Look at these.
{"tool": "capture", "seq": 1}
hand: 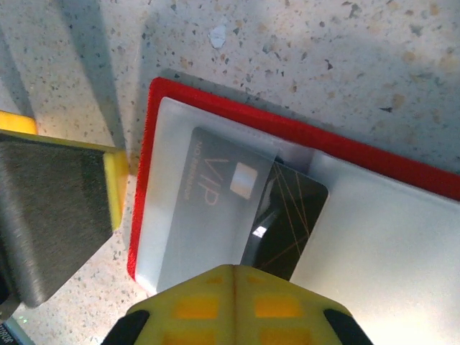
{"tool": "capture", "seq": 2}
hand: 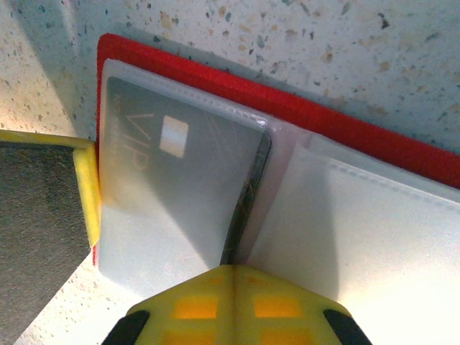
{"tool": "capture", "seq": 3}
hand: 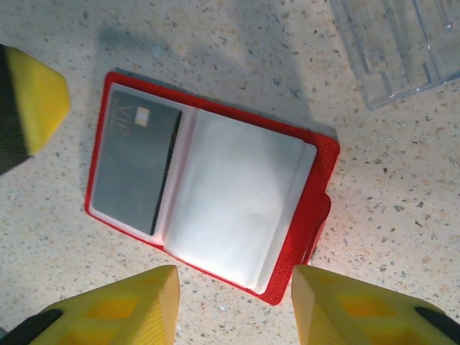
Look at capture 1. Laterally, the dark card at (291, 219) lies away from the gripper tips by 0.02 m to the right.
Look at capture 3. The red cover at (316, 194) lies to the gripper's right.
